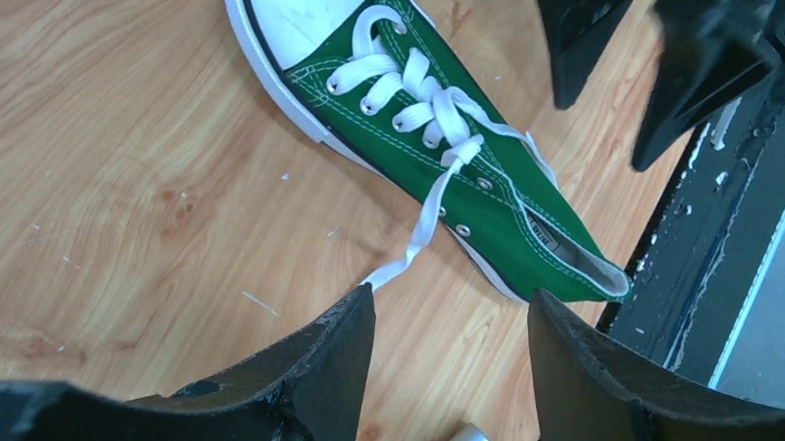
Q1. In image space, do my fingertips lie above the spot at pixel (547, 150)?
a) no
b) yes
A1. a

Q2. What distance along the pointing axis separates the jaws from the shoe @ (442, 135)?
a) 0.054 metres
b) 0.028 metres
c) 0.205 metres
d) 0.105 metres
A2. d

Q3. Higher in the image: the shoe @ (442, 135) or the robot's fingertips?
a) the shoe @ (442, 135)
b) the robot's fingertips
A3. a

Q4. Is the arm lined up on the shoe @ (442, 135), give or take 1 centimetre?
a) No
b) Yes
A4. a

